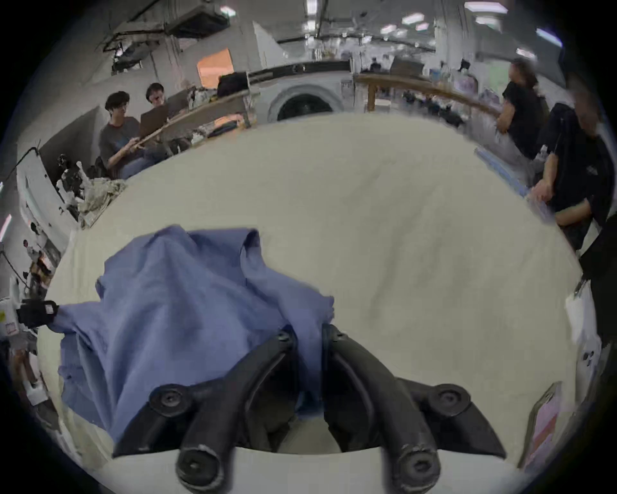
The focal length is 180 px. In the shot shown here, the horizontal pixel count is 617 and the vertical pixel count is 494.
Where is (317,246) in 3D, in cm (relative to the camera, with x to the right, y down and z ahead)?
(0.9, -0.1, 19.1)

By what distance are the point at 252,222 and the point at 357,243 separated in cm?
13.4

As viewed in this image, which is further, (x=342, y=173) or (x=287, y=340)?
(x=342, y=173)

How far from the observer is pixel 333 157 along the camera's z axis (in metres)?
0.324

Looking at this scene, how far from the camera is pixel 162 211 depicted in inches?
11.95

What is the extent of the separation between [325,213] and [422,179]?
0.606 feet

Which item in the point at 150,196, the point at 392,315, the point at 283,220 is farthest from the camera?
the point at 150,196

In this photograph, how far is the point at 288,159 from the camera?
345mm

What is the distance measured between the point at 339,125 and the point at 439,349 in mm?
607

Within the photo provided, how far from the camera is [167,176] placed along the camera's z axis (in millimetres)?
472

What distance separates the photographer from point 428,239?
178 millimetres

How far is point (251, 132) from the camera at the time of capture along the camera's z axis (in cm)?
60.0

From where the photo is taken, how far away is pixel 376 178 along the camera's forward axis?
0.262 m

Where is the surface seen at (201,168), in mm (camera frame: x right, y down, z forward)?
(-296, -217, 420)

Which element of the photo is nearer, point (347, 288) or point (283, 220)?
point (347, 288)

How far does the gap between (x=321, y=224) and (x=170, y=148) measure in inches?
69.20

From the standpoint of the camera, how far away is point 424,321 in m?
0.127

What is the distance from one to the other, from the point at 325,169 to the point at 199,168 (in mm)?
371

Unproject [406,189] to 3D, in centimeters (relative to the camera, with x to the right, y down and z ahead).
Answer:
(14.5, -8.6, 23.9)

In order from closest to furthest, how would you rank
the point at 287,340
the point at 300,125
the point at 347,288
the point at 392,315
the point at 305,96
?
1. the point at 287,340
2. the point at 392,315
3. the point at 347,288
4. the point at 300,125
5. the point at 305,96

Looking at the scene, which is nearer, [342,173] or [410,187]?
[410,187]

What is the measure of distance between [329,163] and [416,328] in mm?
292

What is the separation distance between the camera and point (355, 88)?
78.1 centimetres
